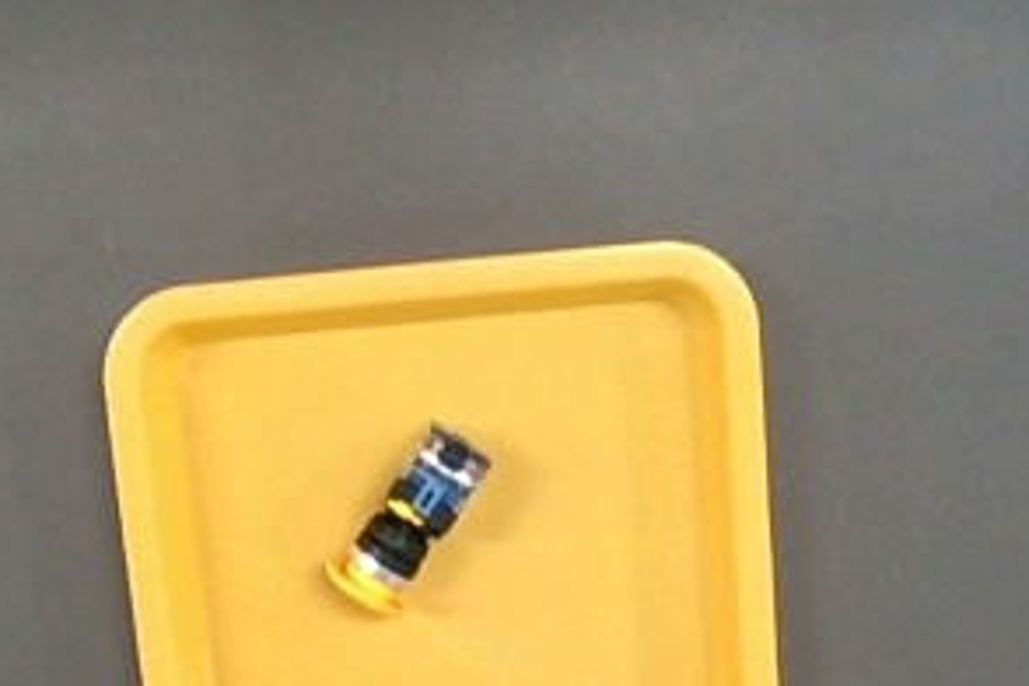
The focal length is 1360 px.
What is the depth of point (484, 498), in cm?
58.3
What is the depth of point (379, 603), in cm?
56.0
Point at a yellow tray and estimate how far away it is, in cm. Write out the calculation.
Pixel: (589, 621)
Edges: (140, 674), (771, 621)
Size in pixels = √((771 − 140)² + (674 − 621)²) = 633 px
Physical size ≈ 26.6 cm
Depth = focal length × physical size ÷ size in pixels = 1360 × 26.6 ÷ 633 = 57.2 cm
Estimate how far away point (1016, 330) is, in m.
0.565
